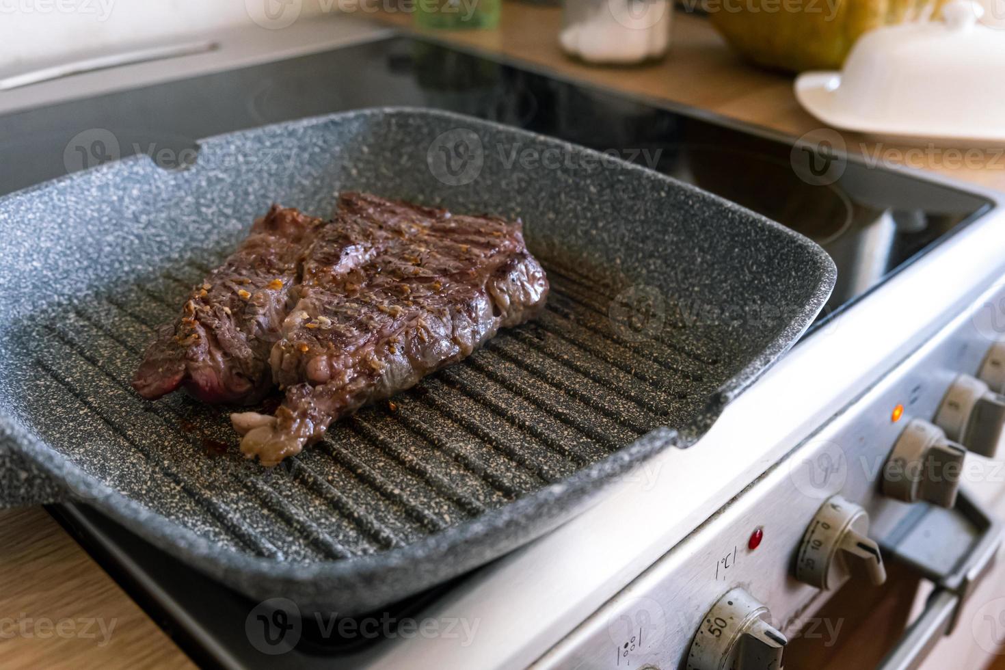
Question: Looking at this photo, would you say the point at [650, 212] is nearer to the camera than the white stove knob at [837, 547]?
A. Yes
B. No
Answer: B

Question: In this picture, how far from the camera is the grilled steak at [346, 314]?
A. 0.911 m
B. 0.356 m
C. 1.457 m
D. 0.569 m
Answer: D

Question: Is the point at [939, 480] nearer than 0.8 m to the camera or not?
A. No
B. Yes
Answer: B

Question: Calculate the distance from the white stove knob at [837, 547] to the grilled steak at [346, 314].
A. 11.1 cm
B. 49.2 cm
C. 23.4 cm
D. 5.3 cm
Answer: C

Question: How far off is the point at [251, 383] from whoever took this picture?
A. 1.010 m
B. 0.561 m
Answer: B

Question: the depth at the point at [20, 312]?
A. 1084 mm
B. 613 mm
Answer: B

